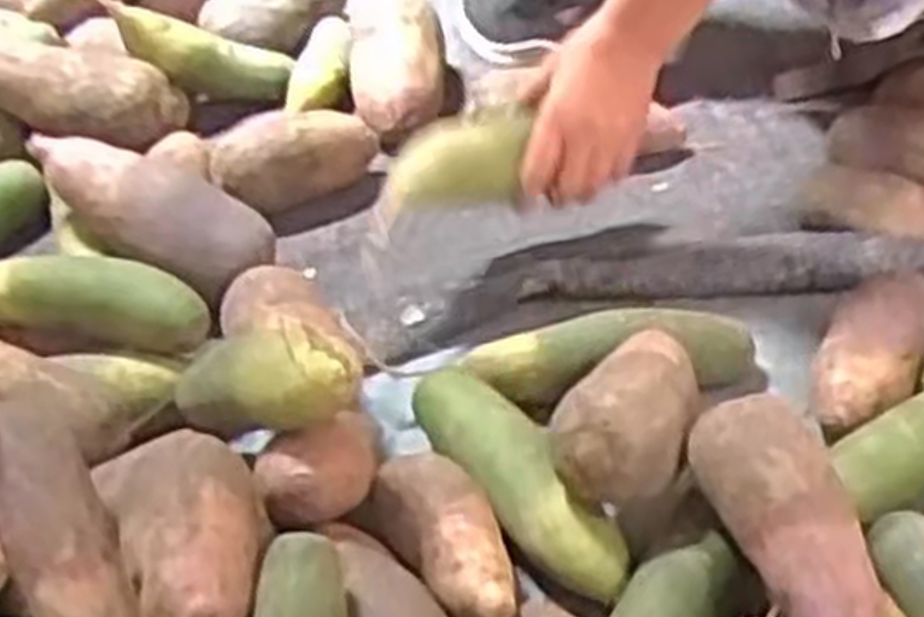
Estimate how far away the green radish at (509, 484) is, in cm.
83.2
